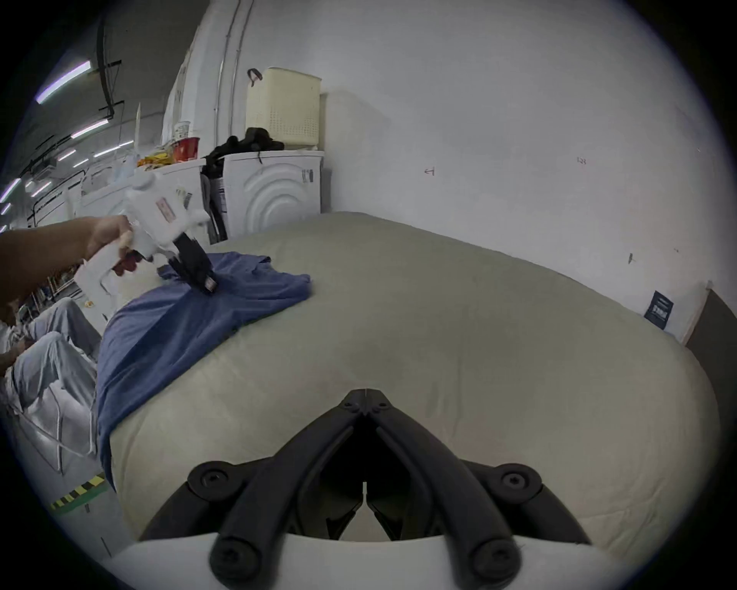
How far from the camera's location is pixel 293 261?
523 mm

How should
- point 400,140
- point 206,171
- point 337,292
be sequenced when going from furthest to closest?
point 400,140, point 206,171, point 337,292

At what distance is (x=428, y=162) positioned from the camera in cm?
84.6

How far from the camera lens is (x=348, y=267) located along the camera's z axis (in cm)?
50.4

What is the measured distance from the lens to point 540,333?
32.1 cm

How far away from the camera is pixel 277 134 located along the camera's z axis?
0.83m

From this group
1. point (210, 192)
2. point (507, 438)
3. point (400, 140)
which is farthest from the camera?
point (400, 140)

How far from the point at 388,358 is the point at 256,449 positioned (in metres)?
0.19

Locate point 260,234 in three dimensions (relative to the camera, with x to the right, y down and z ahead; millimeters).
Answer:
(-404, -230, 735)

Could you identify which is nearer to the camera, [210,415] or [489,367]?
[210,415]

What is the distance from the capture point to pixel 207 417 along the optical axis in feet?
0.58

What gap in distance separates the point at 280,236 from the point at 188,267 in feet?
1.50

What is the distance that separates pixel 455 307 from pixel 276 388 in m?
0.32

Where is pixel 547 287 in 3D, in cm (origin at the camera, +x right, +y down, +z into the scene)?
(52.6, -2.4, 50.2)

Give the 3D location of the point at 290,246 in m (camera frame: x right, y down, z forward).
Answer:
(-0.233, -0.145, 0.614)

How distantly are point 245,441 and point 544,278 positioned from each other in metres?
0.82

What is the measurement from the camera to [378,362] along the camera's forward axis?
0.27 meters

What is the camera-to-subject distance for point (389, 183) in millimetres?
1005

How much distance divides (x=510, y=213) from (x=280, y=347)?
916mm

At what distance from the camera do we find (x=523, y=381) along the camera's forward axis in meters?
0.24

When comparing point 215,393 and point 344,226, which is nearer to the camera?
point 215,393

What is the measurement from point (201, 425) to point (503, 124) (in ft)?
3.81

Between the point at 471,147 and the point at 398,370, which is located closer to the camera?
the point at 398,370
